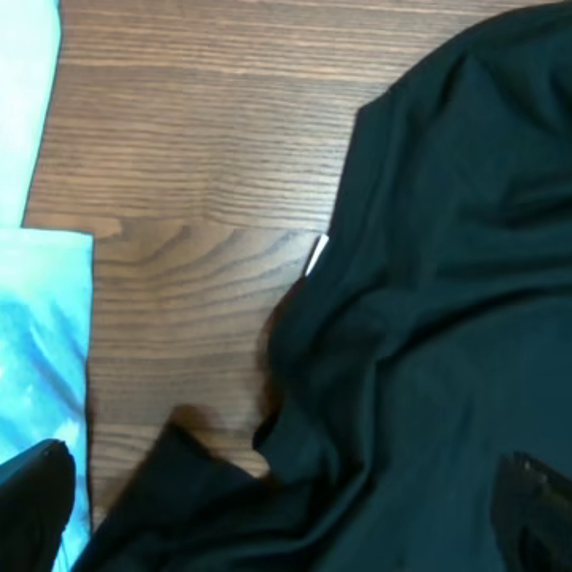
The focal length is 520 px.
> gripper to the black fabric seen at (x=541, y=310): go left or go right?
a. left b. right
b.
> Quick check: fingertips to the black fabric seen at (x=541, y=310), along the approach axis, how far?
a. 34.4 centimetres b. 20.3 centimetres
b.
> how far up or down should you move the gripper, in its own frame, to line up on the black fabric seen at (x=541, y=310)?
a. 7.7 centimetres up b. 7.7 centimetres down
b.
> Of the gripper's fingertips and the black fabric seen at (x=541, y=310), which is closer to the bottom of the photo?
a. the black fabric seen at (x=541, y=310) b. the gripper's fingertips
b.
